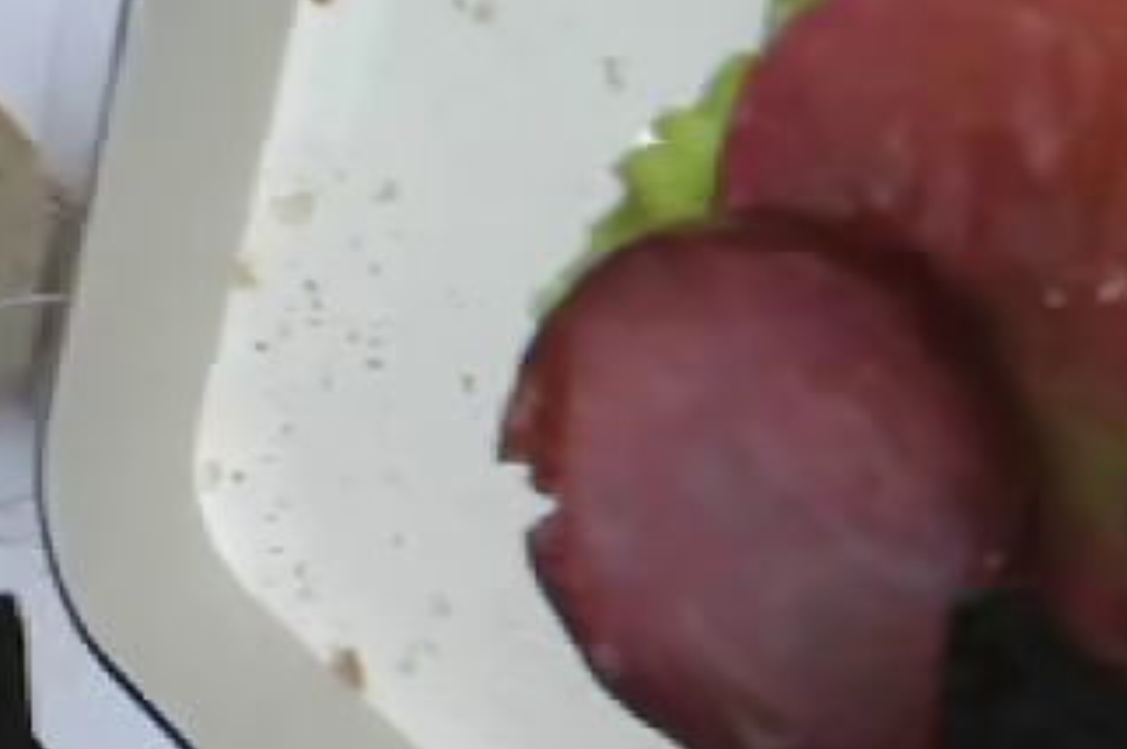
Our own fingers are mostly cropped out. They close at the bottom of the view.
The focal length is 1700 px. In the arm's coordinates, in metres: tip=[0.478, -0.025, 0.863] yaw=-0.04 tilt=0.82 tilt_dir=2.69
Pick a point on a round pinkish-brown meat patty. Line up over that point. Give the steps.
Round pinkish-brown meat patty: at (768, 498)
Where the gripper would land: (869, 591)
Gap right in the picture ≈ -0.010 m
Gap up in the picture ≈ 0.008 m
Picture right, in the arm's axes = (cos(yaw), sin(yaw)) = (cos(-0.04), sin(-0.04)) = (0.999, -0.040)
Picture up, in the arm's axes = (-sin(yaw), cos(yaw)) = (0.040, 0.999)
Move = gap right * picture right + gap up * picture up = -0.010 * (0.999, -0.040) + 0.008 * (0.040, 0.999) = (-0.010, 0.008) m
Goal = tip + move = (0.478, -0.025) + (-0.010, 0.008) = (0.468, -0.017) m
Length of the move = sqrt((-0.010)^2 + 0.008^2) = 0.013 m
Lined up already (within 0.02 m)? 0.013 < 0.02, so yes
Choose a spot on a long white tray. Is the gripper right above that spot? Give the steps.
Long white tray: at (204, 348)
Where the gripper would land: (869, 591)
Gap right in the picture ≈ -0.142 m
Gap up in the picture ≈ 0.005 m
Picture right, in the arm's axes = (cos(yaw), sin(yaw)) = (cos(-0.04), sin(-0.04)) = (0.999, -0.040)
Picture up, in the arm's axes = (-sin(yaw), cos(yaw)) = (0.040, 0.999)
Move = gap right * picture right + gap up * picture up = -0.142 * (0.999, -0.040) + 0.005 * (0.040, 0.999) = (-0.142, 0.011) m
Goal = tip + move = (0.478, -0.025) + (-0.142, 0.011) = (0.336, -0.014) m
Length of the move = sqrt((-0.142)^2 + 0.011^2) = 0.142 m
Lined up (within 0.02 m)? 0.142 >= 0.02, so no
